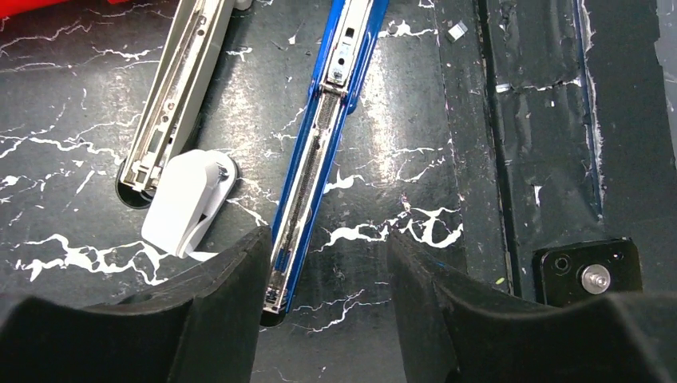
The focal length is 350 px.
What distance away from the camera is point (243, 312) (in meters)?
0.106

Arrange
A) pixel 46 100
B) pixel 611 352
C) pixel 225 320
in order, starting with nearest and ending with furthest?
pixel 611 352 → pixel 225 320 → pixel 46 100

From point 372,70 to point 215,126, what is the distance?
10.9 cm

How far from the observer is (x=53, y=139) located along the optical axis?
0.215m

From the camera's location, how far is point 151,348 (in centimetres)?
5.4

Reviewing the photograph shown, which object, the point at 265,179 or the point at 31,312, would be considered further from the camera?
the point at 265,179

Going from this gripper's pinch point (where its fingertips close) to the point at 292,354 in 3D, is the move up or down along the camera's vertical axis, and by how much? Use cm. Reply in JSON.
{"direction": "down", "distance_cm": 8.6}

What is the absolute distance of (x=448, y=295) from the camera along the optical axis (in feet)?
0.251

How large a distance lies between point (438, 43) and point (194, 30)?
15.5 cm

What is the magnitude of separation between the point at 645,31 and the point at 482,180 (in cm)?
15.4

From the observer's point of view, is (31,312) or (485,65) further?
(485,65)

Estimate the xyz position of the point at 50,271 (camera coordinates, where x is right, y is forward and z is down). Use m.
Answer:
(-0.177, 0.214, 0.048)

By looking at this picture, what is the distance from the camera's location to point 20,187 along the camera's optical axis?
21.3 centimetres

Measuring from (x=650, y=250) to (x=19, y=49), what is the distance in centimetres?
43.7

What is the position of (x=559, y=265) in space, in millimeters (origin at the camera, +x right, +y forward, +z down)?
(157, 236, 49)

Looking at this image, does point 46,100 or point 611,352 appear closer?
point 611,352

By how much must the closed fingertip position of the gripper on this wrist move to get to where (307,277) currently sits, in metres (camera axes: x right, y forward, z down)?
(-0.013, 0.075, 0.036)

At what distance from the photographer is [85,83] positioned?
0.216 metres

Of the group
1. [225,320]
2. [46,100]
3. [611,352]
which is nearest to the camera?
[611,352]

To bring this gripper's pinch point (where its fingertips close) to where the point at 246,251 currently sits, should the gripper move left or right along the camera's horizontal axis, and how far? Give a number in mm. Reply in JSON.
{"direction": "left", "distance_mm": 25}

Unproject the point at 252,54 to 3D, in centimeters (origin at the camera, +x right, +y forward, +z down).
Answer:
(-5.1, 22.2, -9.1)

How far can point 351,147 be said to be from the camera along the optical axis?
226mm

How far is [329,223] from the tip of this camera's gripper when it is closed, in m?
0.076

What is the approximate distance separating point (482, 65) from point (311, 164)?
0.461ft

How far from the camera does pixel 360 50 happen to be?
204mm

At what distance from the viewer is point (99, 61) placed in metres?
0.216

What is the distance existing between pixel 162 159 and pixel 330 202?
103mm
